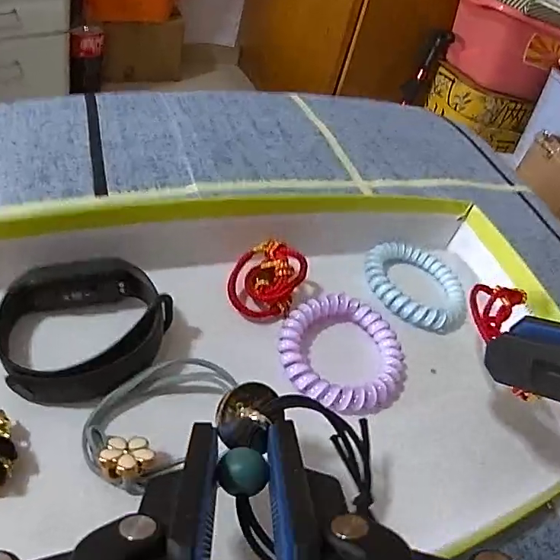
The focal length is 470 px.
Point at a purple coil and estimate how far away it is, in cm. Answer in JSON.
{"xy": [329, 308], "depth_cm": 19.1}
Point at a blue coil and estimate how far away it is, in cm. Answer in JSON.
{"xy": [435, 318], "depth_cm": 19.9}
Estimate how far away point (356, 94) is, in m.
1.009
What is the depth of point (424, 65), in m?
0.926
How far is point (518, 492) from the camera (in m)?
0.157
